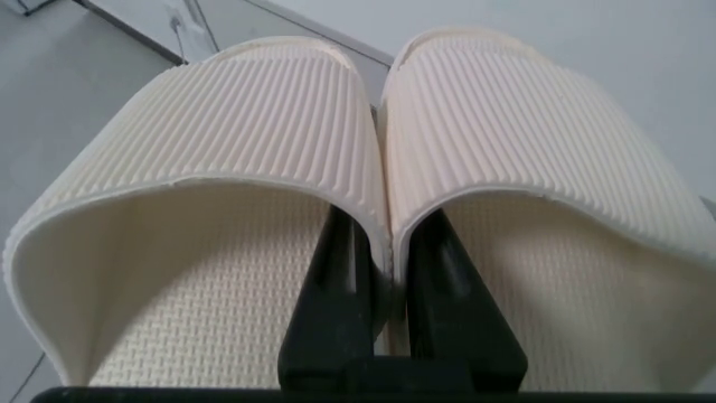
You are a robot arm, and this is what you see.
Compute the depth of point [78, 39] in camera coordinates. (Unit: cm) 170.8 cm
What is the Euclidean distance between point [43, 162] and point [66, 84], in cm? 39.6 cm
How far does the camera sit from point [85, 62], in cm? 165.2 cm
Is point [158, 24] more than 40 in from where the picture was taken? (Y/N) Y
